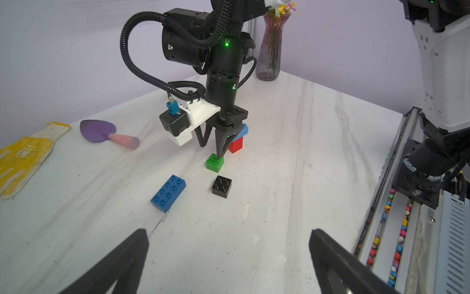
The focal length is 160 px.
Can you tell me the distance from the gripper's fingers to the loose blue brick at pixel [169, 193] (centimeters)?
About 26.2 cm straight-line.

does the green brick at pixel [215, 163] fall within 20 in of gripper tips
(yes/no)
Yes.

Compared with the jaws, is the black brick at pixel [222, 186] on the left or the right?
Left, no doubt.

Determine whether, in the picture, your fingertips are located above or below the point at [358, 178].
In the picture, the fingertips are below the point at [358, 178].

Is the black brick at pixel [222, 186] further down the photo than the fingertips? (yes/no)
No.

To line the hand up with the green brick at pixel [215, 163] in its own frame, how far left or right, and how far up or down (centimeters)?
To center the green brick at pixel [215, 163] on the tool axis, the gripper moves 3.9 cm left and 11.7 cm down.

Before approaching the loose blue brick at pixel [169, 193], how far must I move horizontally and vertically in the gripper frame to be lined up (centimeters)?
It's 12.4 cm left and 13.7 cm down in the gripper's frame.

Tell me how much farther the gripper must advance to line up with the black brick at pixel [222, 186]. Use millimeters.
203 mm in the pointing direction.

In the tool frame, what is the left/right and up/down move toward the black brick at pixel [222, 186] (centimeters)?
The alignment correction needed for the black brick at pixel [222, 186] in the gripper's frame is 2.0 cm left and 13.5 cm down.

